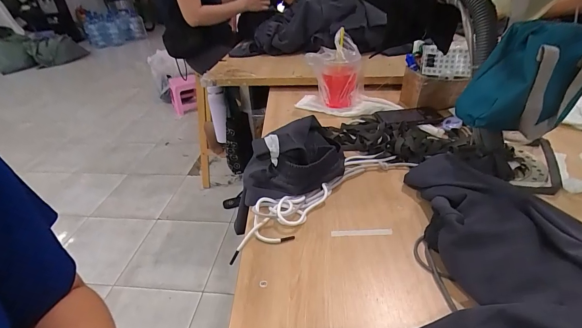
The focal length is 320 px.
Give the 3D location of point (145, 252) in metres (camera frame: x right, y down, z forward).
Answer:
(-0.700, 0.426, 1.515)

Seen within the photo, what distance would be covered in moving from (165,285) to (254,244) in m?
1.04

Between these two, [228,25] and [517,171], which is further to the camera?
[228,25]

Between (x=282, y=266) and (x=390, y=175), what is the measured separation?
0.30m

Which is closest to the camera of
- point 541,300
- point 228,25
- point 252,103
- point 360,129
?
point 541,300

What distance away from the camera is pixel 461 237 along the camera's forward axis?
415mm

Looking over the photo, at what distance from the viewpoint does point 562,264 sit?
1.328ft

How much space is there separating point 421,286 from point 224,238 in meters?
1.23

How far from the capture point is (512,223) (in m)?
0.44

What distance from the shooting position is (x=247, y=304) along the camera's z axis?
420 millimetres

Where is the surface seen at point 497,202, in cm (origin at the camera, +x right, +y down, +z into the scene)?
(31.1, 5.8, 47.6)

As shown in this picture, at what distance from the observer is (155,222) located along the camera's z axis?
1.69 meters

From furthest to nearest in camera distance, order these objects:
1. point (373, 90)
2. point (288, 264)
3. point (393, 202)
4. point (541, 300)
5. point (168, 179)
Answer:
1. point (168, 179)
2. point (373, 90)
3. point (393, 202)
4. point (288, 264)
5. point (541, 300)

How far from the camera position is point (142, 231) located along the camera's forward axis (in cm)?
166.9

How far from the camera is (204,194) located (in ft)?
6.09

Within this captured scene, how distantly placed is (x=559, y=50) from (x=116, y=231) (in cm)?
185.2

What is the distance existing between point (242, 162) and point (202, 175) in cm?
70.7

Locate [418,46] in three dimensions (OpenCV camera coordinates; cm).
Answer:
(34.4, -31.8, 85.4)

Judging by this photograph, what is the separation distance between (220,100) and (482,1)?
983 millimetres

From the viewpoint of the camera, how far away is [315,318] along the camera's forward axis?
402 mm

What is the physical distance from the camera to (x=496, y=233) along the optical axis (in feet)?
1.39

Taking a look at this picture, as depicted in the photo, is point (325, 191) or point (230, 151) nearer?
point (325, 191)

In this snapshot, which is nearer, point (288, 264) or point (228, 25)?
point (288, 264)
